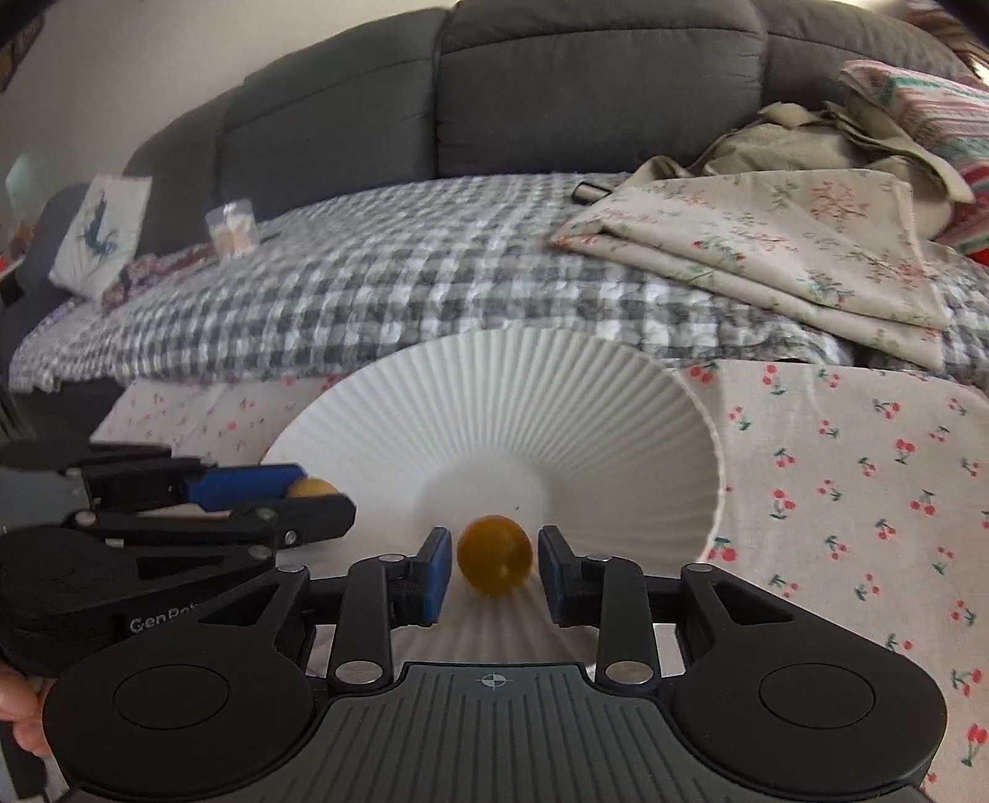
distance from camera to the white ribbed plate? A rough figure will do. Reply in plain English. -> Maybe 24 cm.
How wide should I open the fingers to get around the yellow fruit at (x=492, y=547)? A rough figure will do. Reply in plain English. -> Around 2 cm, I'd say.
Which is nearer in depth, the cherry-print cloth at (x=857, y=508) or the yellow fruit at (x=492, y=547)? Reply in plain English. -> The nearer one is the yellow fruit.
